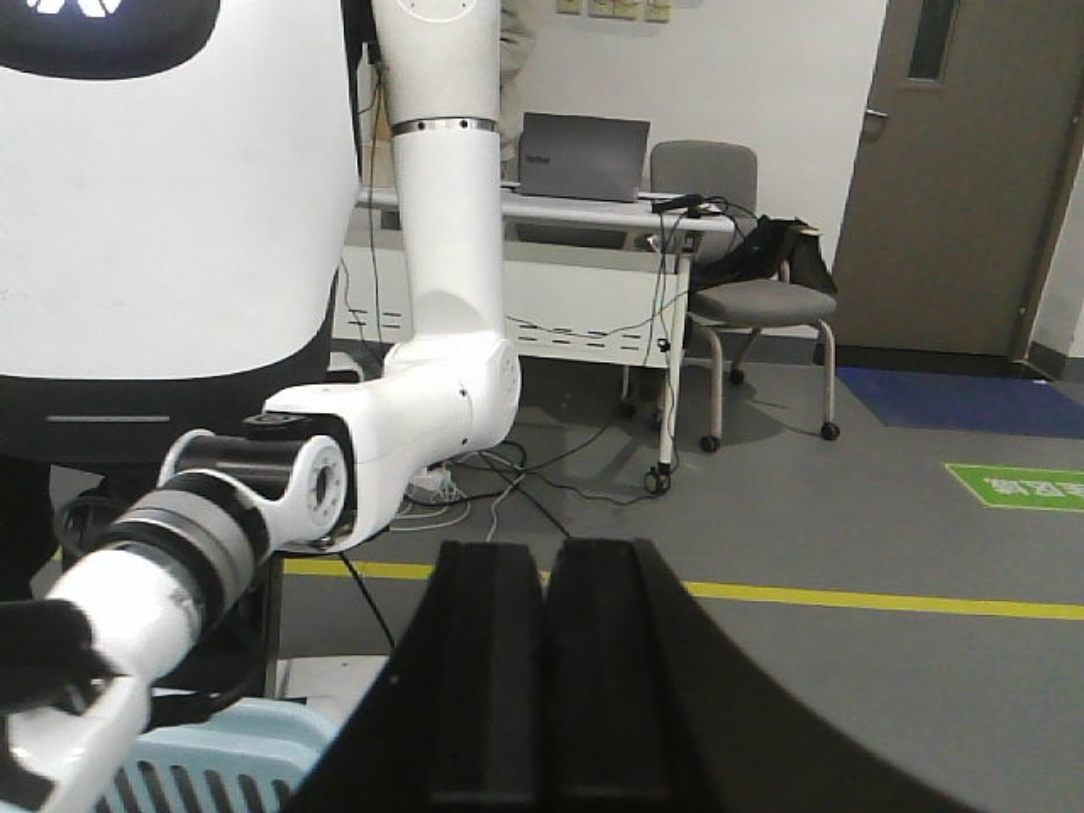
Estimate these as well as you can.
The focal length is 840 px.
> depth of the light blue slotted basket @ (205, 771)
Report lengths in m. Digits only.
0.46
> Determine whether the laptop @ (573, 156) is wider than 0.12 m.
Yep.
> Tell me the distance from the camera to the laptop @ (573, 156). Report lengths in m. Digits only.
2.30
> Q: distance between the light blue slotted basket @ (205, 771) and the laptop @ (573, 156) (m)? Digits only.
2.04
> how big is the laptop @ (573, 156) lengthwise
Report lengths in m. Digits only.
0.34
